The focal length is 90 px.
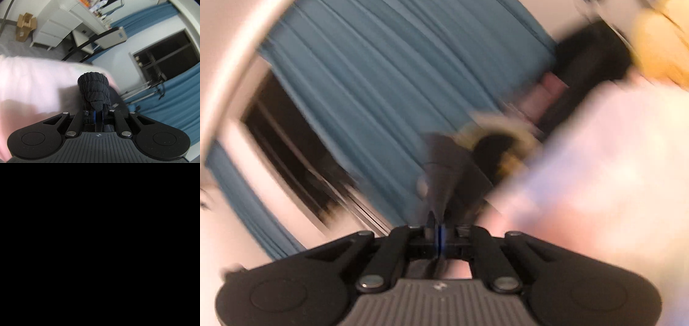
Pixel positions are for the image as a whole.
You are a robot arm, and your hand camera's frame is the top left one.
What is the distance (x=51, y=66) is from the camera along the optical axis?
268mm

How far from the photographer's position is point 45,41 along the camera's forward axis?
2.876 feet

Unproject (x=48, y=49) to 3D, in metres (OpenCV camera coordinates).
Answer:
(-0.667, -0.456, 1.044)

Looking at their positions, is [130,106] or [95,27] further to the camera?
[130,106]

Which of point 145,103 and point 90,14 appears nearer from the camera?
point 90,14

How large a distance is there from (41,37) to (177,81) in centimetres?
201.6

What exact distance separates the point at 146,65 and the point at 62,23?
1.534m

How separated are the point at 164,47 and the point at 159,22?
52.1 cm

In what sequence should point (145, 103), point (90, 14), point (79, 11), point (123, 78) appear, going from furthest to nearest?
point (123, 78)
point (145, 103)
point (90, 14)
point (79, 11)

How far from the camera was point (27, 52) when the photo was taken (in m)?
0.776

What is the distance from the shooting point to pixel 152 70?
4.996 ft

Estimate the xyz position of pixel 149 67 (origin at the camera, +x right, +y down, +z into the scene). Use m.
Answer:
(0.948, -0.299, 1.552)

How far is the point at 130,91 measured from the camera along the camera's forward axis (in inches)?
55.11

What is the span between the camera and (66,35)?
3.144 ft

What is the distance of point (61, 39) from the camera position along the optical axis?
3.232 ft

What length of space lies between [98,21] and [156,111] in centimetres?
165.1

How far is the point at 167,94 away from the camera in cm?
126.6
